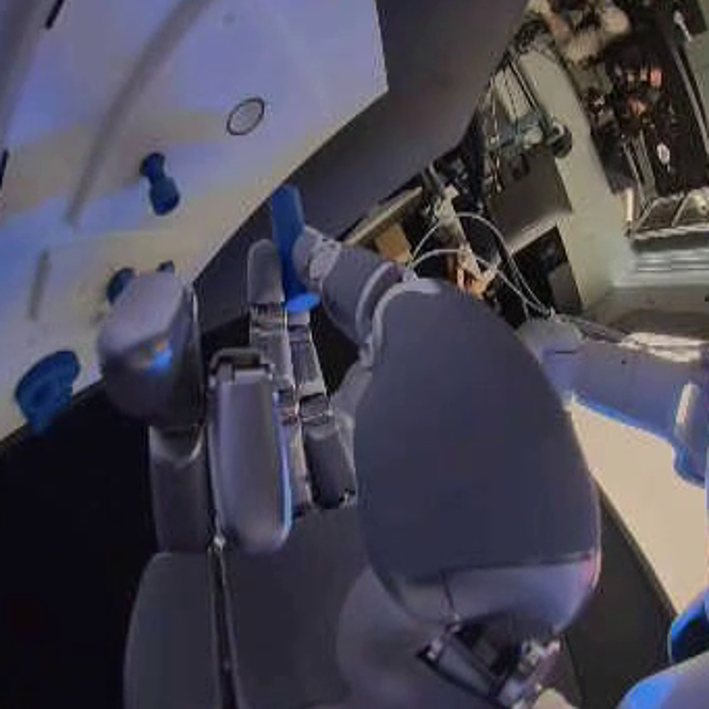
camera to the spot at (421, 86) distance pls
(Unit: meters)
0.219 m.
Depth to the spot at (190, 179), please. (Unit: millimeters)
133 mm.
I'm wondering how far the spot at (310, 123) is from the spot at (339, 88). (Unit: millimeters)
30 mm.
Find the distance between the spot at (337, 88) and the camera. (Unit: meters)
0.154 m.
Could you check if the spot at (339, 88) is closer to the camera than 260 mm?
Yes.
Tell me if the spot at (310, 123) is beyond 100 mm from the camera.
Yes.
